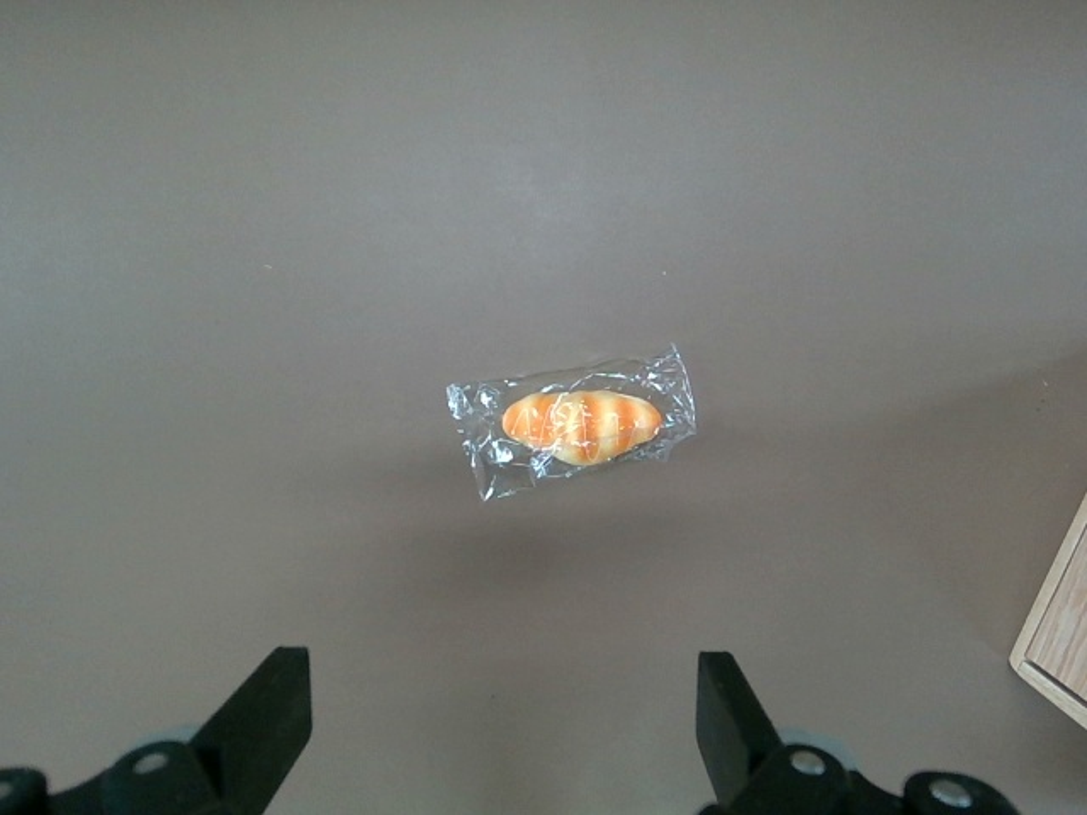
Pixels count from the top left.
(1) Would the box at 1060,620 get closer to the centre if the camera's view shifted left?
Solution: no
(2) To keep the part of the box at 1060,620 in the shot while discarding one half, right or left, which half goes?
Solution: left
